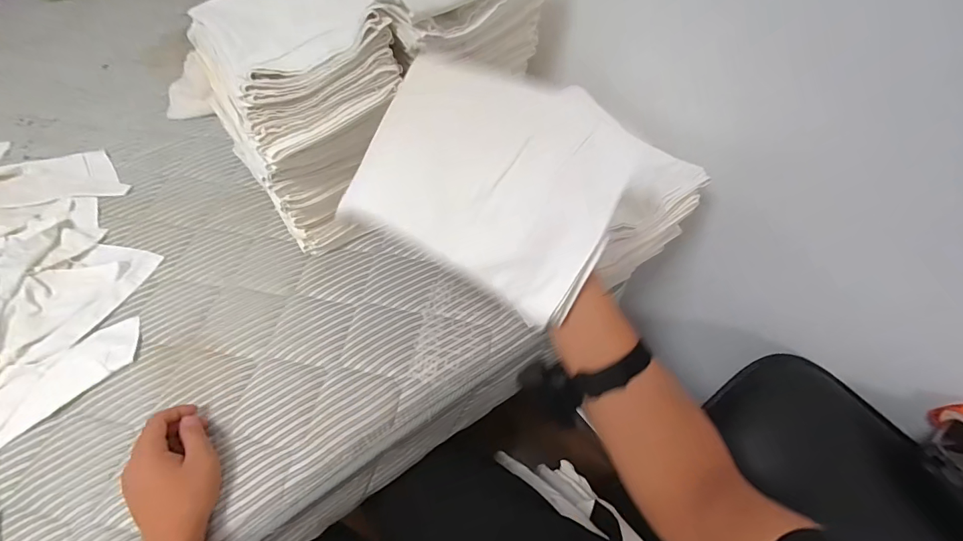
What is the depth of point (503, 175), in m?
0.375
